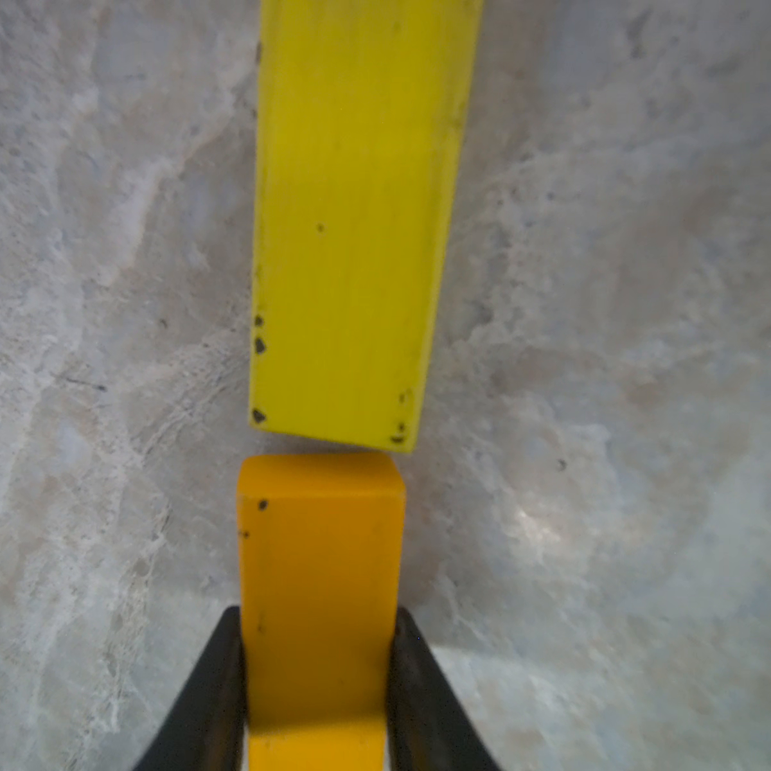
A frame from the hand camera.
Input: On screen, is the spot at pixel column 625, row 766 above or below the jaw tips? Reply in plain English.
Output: In the 2D image, the spot at pixel column 625, row 766 is below the jaw tips.
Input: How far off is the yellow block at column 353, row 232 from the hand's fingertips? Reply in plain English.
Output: I estimate 7.8 centimeters.
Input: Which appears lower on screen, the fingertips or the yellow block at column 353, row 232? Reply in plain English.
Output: In the shot, the fingertips appear lower than the yellow block at column 353, row 232.
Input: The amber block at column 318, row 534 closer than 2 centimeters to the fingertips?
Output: No.
